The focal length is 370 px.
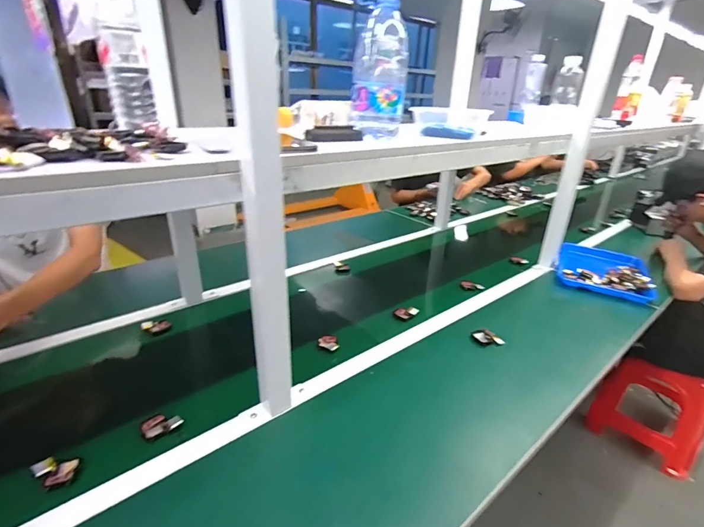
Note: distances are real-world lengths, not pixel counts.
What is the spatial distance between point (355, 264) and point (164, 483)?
2.487 feet

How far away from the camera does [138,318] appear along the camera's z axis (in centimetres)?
85.6

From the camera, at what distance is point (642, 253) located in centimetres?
142.1

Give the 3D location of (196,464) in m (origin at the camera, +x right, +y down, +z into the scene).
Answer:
(-0.220, 0.285, 0.534)

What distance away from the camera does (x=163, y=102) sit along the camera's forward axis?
73.9 cm

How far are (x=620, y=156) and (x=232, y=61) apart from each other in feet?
8.71

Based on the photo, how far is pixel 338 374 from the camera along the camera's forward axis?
2.375ft

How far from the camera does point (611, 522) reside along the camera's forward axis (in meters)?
1.12

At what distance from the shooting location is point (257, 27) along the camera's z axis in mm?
386

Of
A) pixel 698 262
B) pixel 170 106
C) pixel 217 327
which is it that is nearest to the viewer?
pixel 170 106

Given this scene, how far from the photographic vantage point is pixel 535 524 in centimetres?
90.5

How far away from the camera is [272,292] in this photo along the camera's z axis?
1.783ft

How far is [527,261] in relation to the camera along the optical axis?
45.30 inches

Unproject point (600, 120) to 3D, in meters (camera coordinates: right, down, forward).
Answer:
(0.869, -0.499, 1.263)

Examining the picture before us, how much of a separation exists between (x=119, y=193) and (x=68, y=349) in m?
0.55

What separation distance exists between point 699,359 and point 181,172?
1.54 meters

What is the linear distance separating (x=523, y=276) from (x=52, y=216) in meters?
1.09

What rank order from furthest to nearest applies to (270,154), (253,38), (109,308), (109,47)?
(109,308) > (109,47) > (270,154) > (253,38)

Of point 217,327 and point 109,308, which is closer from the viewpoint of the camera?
point 217,327

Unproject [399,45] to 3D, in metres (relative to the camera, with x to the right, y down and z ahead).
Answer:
(0.089, -0.402, 0.671)

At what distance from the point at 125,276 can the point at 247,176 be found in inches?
28.93

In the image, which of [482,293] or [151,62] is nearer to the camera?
[151,62]
